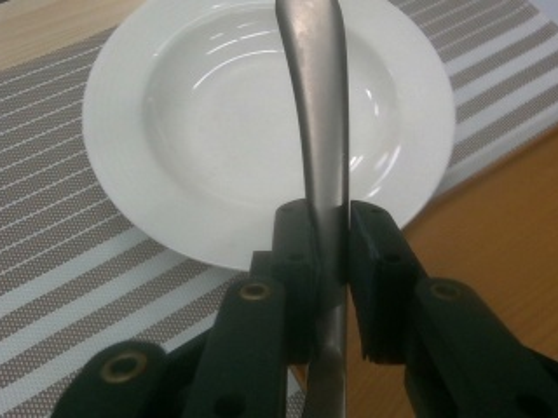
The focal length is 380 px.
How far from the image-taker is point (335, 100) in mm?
95

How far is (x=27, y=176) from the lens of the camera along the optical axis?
23.2 centimetres

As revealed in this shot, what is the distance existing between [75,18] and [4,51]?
58 mm

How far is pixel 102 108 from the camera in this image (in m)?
0.21

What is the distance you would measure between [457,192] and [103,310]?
21.3 centimetres

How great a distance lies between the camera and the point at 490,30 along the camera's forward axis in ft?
0.93

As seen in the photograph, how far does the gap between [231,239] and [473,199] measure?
0.493 feet

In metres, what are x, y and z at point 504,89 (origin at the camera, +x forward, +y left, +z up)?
(0.263, -0.161, 0.085)

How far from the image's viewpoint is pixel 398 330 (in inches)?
3.02

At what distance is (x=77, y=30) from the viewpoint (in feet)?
0.99

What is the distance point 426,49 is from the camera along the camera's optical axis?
0.23 meters

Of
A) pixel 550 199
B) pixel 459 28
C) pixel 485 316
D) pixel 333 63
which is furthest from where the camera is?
pixel 459 28

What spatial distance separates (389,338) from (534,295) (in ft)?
0.59

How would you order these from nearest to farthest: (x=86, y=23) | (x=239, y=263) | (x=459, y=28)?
(x=239, y=263), (x=459, y=28), (x=86, y=23)

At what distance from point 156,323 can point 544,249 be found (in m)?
0.23

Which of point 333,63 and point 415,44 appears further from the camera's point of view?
point 415,44

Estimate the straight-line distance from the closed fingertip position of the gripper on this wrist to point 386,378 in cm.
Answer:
11.9

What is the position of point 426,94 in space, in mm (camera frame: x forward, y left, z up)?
(224, -89, 69)

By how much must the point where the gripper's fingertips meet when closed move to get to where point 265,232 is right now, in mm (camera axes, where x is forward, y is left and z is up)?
(83, 20, -5)

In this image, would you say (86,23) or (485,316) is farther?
(86,23)

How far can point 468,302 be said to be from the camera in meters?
0.07

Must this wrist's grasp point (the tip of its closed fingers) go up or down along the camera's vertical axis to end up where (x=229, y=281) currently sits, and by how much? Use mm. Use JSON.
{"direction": "down", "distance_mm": 32}

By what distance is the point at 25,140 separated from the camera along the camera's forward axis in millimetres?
241

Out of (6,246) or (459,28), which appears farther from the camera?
(459,28)

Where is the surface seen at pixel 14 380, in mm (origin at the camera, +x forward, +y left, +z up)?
(191, 130, -85)

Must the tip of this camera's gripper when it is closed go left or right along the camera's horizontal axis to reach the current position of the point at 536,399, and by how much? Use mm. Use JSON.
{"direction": "right", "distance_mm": 19}

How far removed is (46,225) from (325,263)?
0.629 feet
